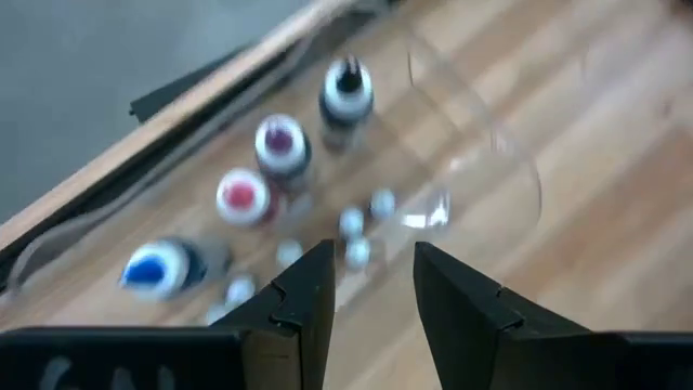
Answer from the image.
Operator: Could you tell me whether the white cap at (x=244, y=194) would fit into a gap 4 cm wide? (yes/no)
Robot: yes
Operator: How far is the tiny white-capped bottle at (x=174, y=263) located from the small bottle at (x=348, y=98)? Answer in a sentence.
Robot: From the tiny white-capped bottle at (x=174, y=263) to the small bottle at (x=348, y=98) it is 13.6 cm.
